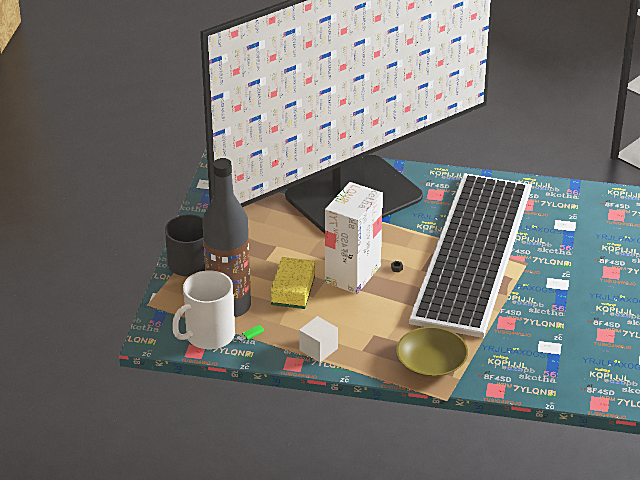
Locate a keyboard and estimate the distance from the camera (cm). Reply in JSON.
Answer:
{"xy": [471, 256], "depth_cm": 300.7}

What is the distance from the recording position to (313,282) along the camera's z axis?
9.774 feet

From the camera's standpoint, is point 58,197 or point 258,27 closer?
point 258,27

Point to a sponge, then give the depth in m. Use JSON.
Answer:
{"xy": [293, 283], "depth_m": 2.923}

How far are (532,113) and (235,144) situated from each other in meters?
1.859

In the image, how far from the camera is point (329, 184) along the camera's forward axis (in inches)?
125.42

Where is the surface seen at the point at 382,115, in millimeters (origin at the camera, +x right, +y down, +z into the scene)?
(114, -227, 3093)

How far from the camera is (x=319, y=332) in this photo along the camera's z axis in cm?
280.8

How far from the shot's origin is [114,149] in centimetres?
448.9

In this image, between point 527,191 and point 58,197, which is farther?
point 58,197

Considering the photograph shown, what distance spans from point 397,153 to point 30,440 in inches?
52.69

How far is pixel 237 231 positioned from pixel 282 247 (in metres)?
0.270

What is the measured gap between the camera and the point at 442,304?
291.1cm

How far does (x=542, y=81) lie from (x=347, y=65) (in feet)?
6.109

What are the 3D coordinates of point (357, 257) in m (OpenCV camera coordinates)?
(0.064, 0.030, 2.901)

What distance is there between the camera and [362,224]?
113.14 inches

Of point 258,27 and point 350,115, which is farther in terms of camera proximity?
point 350,115

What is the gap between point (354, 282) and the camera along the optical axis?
2.940m

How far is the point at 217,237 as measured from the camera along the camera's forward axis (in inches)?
110.11
